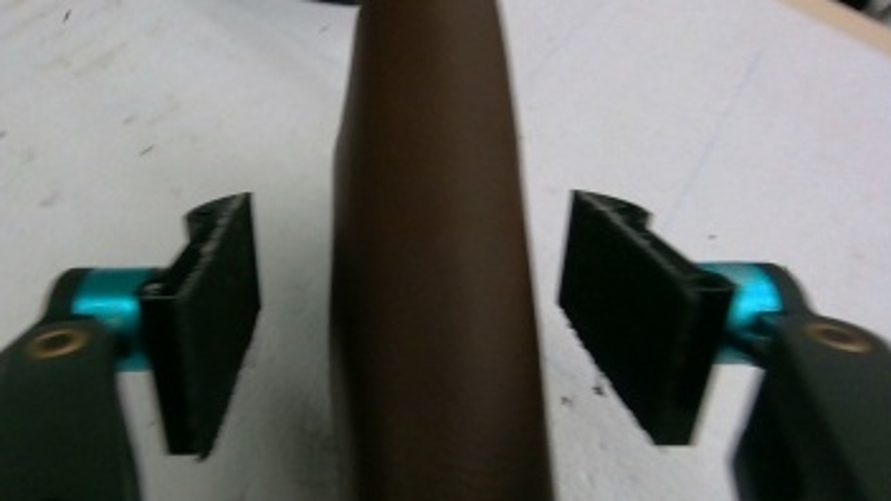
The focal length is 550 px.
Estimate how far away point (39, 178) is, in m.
0.164
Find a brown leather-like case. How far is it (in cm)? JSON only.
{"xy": [446, 487], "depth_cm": 7.3}
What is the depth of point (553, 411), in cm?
14.8
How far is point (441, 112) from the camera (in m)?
0.099
